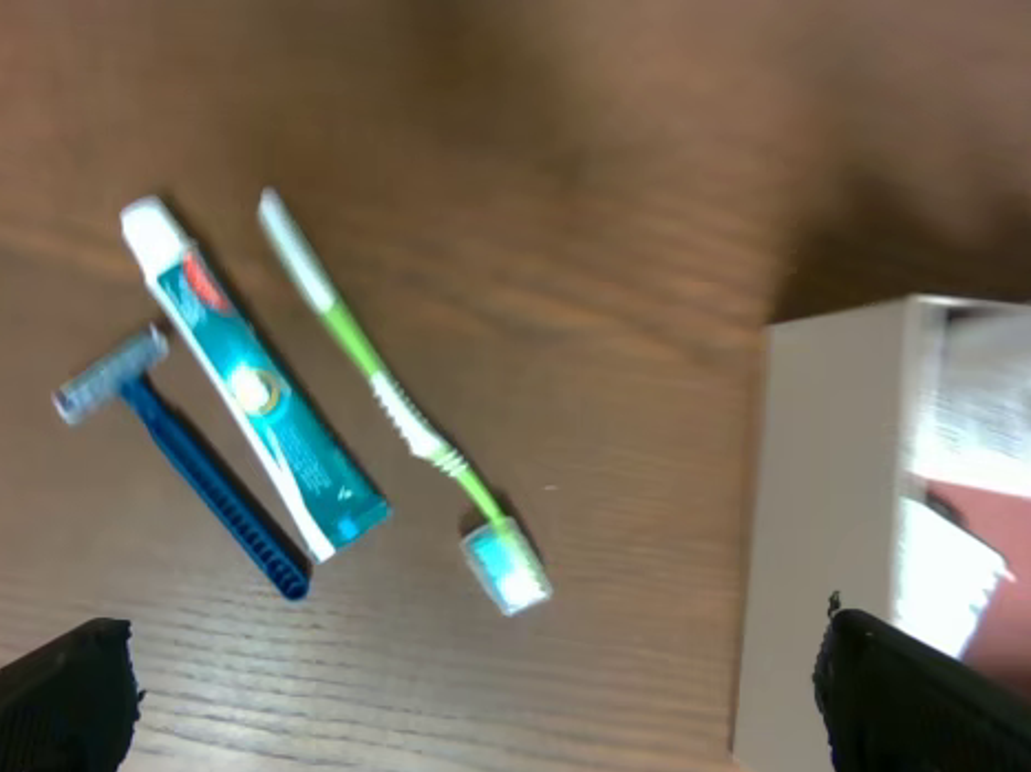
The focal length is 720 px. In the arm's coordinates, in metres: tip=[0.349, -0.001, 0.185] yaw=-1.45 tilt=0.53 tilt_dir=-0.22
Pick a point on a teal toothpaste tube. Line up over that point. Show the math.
Teal toothpaste tube: pixel (336, 506)
Going straight down, the gripper lands at: (361, 501)
Error right in the picture ≈ -0.010 m
Error up in the picture ≈ -0.001 m
Picture right, in the arm's axes = (cos(yaw), sin(yaw)) = (cos(-1.45), sin(-1.45)) = (0.121, -0.993)
Picture up, in the arm's axes = (-sin(yaw), cos(yaw)) = (0.993, 0.121)
Move = error right × picture right + error up × picture up = -0.010 × (0.121, -0.993) + (-0.001) × (0.993, 0.121) = (-0.002, 0.010) m
Target = tip + move = (0.349, -0.001) + (-0.002, 0.010) = (0.347, 0.009) m
Distance to move = √((-0.002)² + 0.010²) = 0.010 m
Lined up to begin with (within 0.02 m)? 0.010 < 0.02, so yes
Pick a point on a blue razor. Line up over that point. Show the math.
Blue razor: pixel (115, 376)
Going straight down, the gripper lands at: (361, 501)
Error right in the picture ≈ -0.095 m
Error up in the picture ≈ 0.049 m
Picture right, in the arm's axes = (cos(yaw), sin(yaw)) = (cos(-1.45), sin(-1.45)) = (0.121, -0.993)
Picture up, in the arm's axes = (-sin(yaw), cos(yaw)) = (0.993, 0.121)
Move = error right × picture right + error up × picture up = -0.095 × (0.121, -0.993) + 0.049 × (0.993, 0.121) = (0.037, 0.100) m
Target = tip + move = (0.349, -0.001) + (0.037, 0.100) = (0.386, 0.099) m
Distance to move = √(0.037² + 0.100²) = 0.107 m
Lined up to begin with (within 0.02 m)? 0.107 ≥ 0.02, so no
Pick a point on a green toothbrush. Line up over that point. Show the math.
Green toothbrush: pixel (504, 561)
Going straight down, the gripper lands at: (361, 501)
Error right in the picture ≈ 0.059 m
Error up in the picture ≈ -0.024 m
Picture right, in the arm's axes = (cos(yaw), sin(yaw)) = (cos(-1.45), sin(-1.45)) = (0.121, -0.993)
Picture up, in the arm's axes = (-sin(yaw), cos(yaw)) = (0.993, 0.121)
Move = error right × picture right + error up × picture up = 0.059 × (0.121, -0.993) + (-0.024) × (0.993, 0.121) = (-0.017, -0.061) m
Target = tip + move = (0.349, -0.001) + (-0.017, -0.061) = (0.332, -0.062) m
Distance to move = √((-0.017)² + (-0.061)²) = 0.063 m
Lined up to begin with (within 0.02 m)? 0.063 ≥ 0.02, so no
